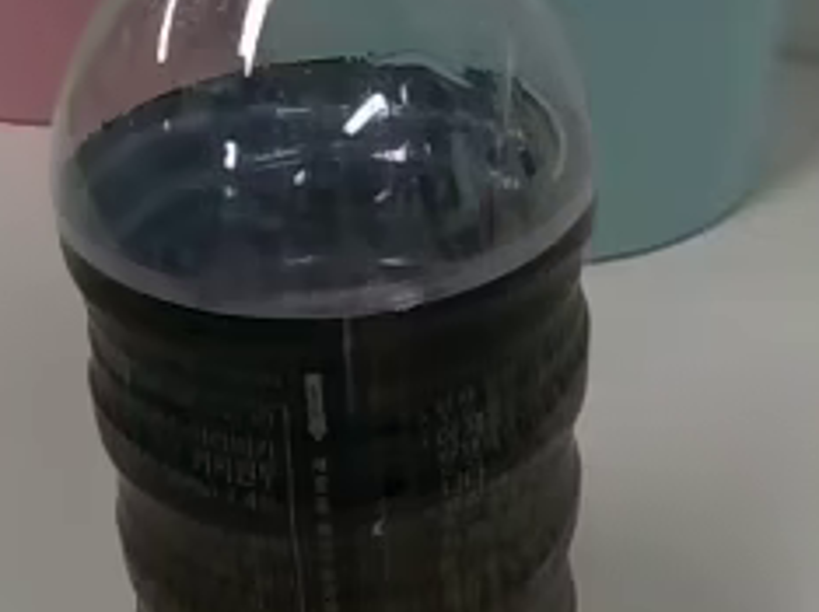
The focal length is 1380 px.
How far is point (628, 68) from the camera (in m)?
0.351
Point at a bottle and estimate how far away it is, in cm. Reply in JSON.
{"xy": [330, 323], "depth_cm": 15.3}
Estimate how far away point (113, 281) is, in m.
0.161
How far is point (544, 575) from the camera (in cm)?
19.2
